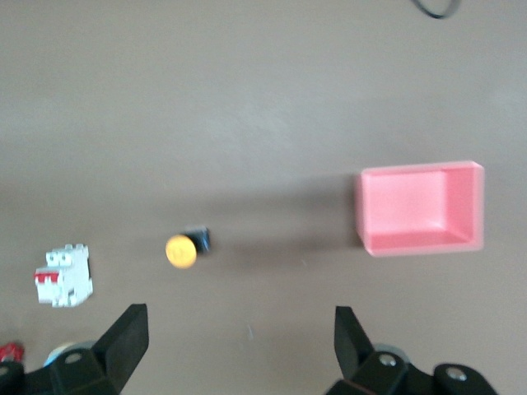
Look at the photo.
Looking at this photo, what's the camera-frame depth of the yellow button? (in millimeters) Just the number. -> 398
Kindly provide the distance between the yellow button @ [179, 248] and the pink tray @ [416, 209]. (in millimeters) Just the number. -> 338
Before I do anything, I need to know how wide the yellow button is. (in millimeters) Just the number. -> 38
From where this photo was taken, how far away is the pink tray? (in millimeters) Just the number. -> 466
